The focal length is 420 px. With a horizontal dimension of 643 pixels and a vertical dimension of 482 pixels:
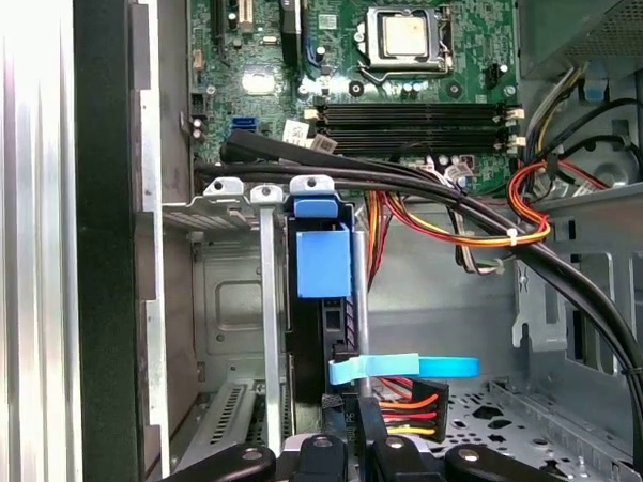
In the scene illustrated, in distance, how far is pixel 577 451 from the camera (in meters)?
0.21

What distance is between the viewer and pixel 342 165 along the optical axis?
241mm

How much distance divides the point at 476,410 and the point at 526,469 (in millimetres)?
205

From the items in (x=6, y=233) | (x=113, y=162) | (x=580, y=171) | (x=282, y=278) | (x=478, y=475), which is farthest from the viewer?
(x=6, y=233)

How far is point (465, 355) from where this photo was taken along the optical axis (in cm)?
32.7

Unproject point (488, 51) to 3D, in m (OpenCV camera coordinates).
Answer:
(0.128, -0.145, 0.322)

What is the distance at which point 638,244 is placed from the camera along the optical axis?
0.21 m

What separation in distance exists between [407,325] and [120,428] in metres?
0.23

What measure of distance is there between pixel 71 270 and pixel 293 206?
0.23m

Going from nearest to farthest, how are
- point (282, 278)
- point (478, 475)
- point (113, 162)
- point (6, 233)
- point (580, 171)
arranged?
point (478, 475), point (113, 162), point (282, 278), point (580, 171), point (6, 233)

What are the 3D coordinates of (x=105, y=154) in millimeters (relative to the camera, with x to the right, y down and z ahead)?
(-74, -30, 145)

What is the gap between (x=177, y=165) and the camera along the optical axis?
272 mm

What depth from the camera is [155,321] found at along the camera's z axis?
0.15 metres

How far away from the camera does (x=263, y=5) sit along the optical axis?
0.31 metres

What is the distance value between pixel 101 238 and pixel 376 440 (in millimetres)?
109

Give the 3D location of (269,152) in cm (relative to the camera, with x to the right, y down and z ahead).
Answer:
(-3.0, -5.0, 24.0)

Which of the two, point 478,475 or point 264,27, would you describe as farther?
point 264,27

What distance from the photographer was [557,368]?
0.28 m

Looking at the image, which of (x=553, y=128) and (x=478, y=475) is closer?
(x=478, y=475)

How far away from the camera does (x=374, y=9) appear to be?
0.31 meters

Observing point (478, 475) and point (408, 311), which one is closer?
point (478, 475)

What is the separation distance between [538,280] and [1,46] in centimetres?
41.6

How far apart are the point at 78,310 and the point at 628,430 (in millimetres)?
269
